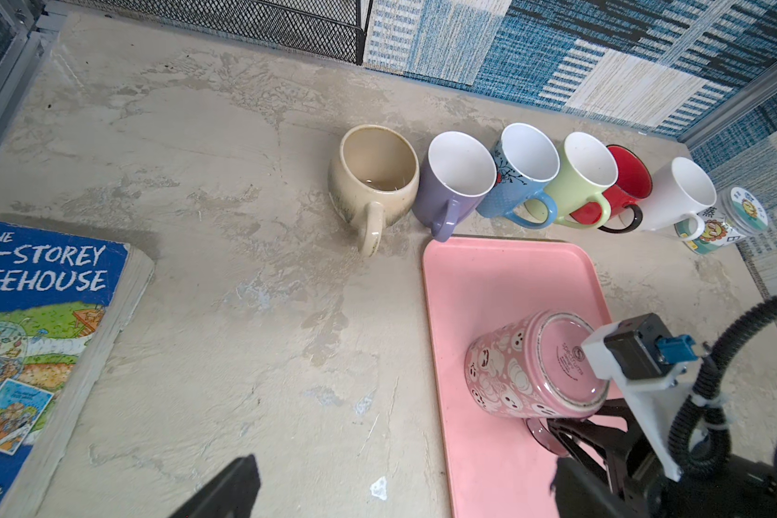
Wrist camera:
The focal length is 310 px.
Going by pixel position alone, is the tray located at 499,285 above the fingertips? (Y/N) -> Y.
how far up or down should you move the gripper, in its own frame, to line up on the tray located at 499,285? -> Shift 12.1 centimeters down.
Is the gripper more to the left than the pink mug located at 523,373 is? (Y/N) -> Y.
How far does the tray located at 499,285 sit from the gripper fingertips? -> Around 34.5 centimeters to the tray located at 499,285.
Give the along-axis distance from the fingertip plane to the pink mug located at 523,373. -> 13.5 centimeters along the approach axis.
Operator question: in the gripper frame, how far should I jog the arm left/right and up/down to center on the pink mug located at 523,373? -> Move 10.2 centimeters right and 10.6 centimeters down.
